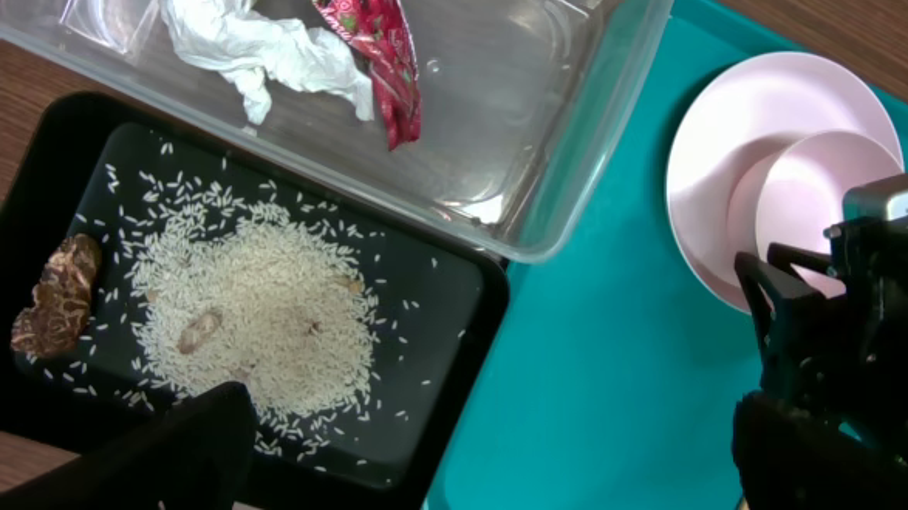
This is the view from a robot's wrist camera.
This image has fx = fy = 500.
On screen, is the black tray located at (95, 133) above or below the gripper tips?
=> above
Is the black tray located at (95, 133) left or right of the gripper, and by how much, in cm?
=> left 23.6 cm
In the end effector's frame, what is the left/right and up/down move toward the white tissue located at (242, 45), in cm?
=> left 13.9 cm, then up 4.5 cm
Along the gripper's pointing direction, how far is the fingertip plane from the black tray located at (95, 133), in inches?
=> 8.5 in
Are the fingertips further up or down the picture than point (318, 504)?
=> up
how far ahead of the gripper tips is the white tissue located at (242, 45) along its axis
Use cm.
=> 21.6 cm
